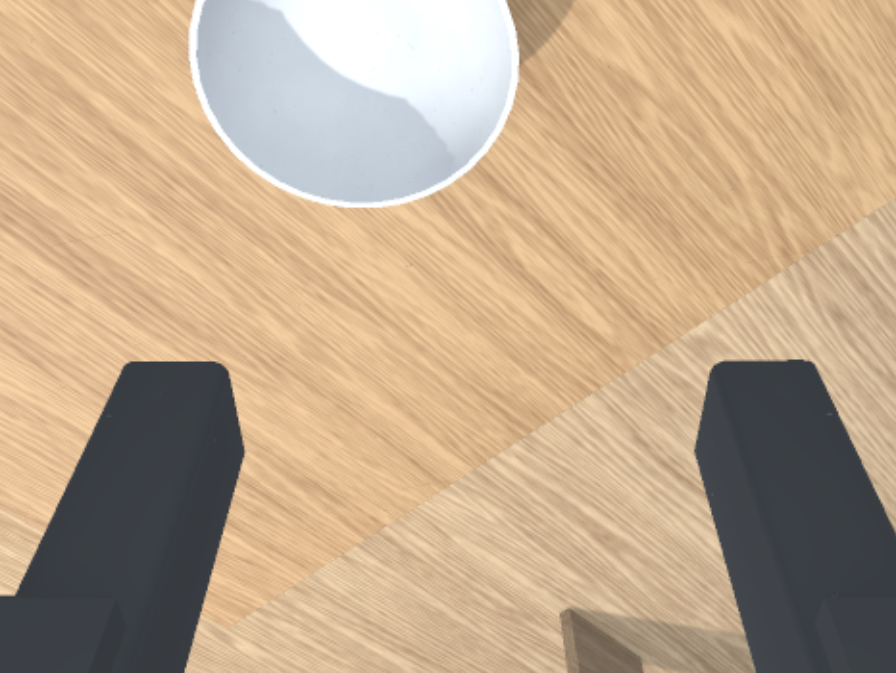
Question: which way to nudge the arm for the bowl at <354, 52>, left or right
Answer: left

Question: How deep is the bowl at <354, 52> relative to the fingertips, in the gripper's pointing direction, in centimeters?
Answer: 31.4 cm

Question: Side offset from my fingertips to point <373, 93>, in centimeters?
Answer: left by 4.5 cm

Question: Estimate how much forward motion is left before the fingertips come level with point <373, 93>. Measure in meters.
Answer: 0.314 m

